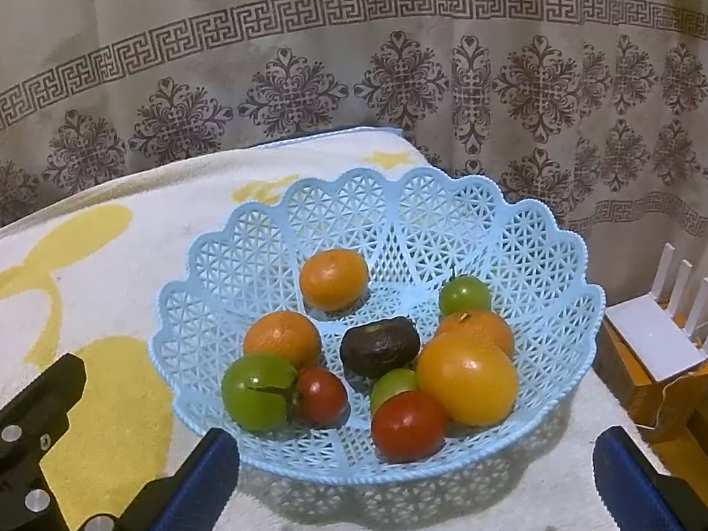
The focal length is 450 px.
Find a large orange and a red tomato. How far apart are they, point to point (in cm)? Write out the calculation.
Large orange: at (286, 335), depth ~ 20.5 cm
Red tomato: at (410, 420), depth ~ 16.3 cm
Difference in the image plane ~ 6.6 cm
Depth difference = 20.5 - 16.3 = 4.2 cm
Total distance = sqrt(difference in the image plane**2 + depth difference**2) = sqrt(6.6**2 + 4.2**2) = 7.8 cm
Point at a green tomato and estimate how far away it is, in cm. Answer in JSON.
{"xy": [258, 384], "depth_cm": 16.9}
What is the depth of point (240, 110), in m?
0.522
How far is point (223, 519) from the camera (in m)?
0.166
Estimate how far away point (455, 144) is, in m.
0.538
